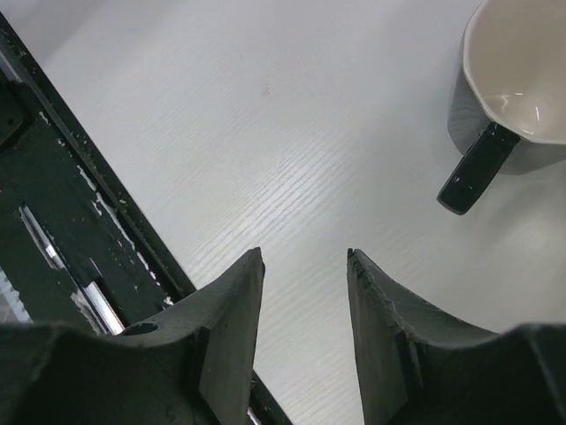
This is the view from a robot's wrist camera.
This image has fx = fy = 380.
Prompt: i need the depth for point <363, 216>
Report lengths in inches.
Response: I'd say 10.7 in.

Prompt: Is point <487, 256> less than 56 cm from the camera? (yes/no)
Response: Yes.

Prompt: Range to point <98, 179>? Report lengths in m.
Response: About 0.339 m.

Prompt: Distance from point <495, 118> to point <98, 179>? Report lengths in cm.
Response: 30.9 cm

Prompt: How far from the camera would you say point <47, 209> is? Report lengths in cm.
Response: 34.6 cm from the camera.

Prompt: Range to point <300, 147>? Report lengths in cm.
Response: Depth: 29.1 cm.

